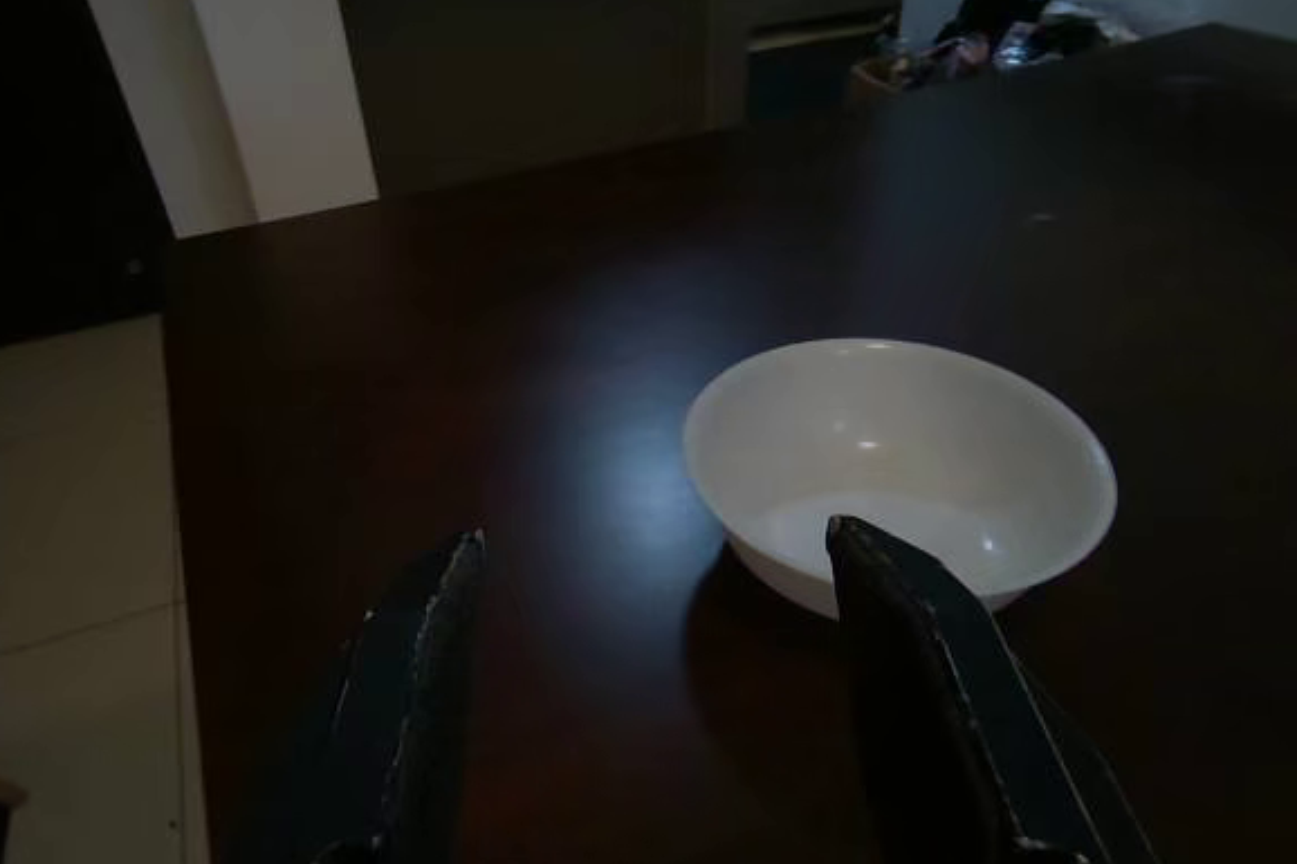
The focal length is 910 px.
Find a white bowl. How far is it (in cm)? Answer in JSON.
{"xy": [921, 440], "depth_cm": 35.0}
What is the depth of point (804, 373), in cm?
36.4
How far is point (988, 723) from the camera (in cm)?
7.2
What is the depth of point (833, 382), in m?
0.365
